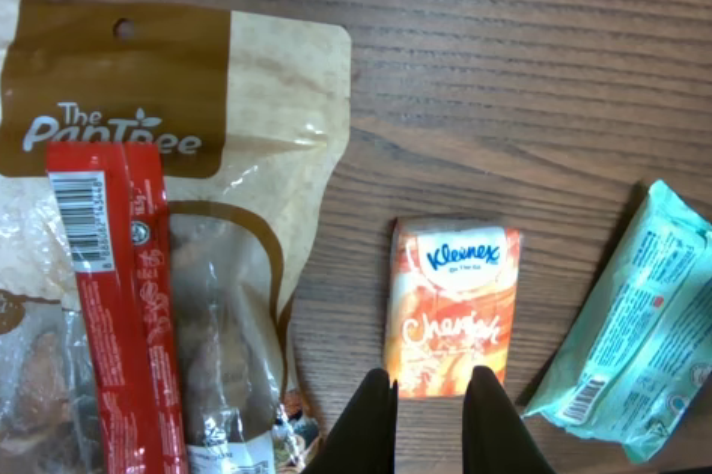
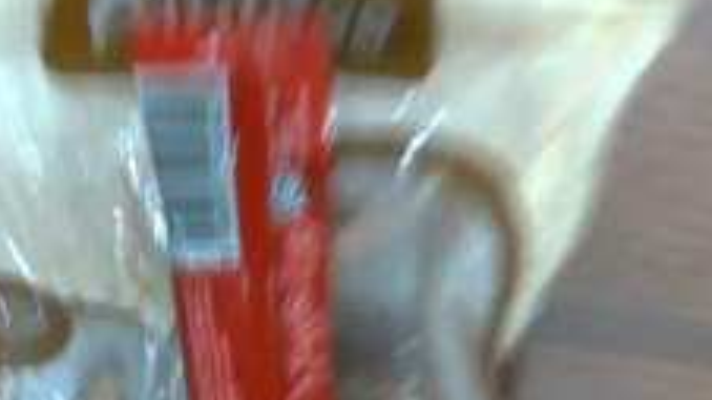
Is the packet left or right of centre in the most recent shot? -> right
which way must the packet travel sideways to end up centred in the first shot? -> left
